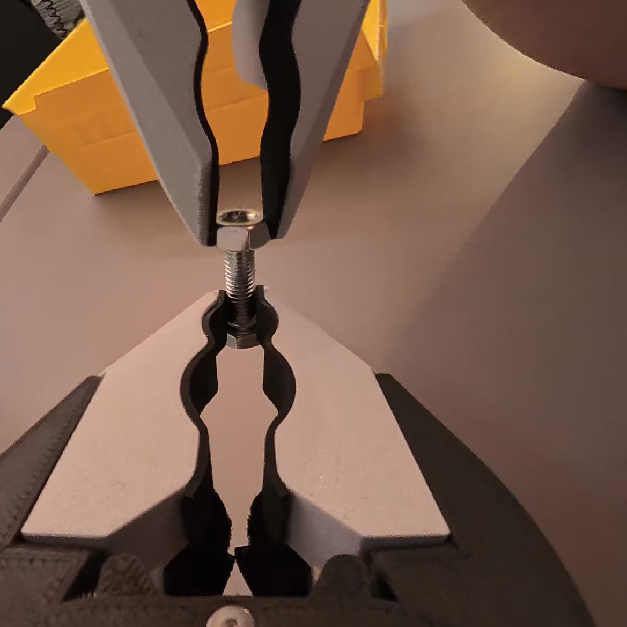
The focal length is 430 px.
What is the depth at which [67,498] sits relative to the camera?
63mm

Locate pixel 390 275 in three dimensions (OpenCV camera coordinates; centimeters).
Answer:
(4.0, -2.0, 25.2)

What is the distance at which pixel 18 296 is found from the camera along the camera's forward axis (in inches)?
13.23

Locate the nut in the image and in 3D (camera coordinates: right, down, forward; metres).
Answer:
(236,234), at (-0.023, -0.022, 0.120)

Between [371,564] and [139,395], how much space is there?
2.09 inches

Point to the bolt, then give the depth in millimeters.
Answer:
[238,282], 131 millimeters

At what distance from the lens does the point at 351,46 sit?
115mm

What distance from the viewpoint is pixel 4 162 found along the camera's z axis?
0.548 metres

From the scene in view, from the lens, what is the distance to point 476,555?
0.212ft

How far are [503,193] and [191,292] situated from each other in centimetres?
19.8

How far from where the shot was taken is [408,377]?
211 millimetres

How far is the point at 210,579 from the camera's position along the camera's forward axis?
0.170 meters

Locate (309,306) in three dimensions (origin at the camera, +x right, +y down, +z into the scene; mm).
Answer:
(-5, -3, 252)

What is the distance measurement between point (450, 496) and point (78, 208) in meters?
0.438

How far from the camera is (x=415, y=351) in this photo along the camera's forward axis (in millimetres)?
219
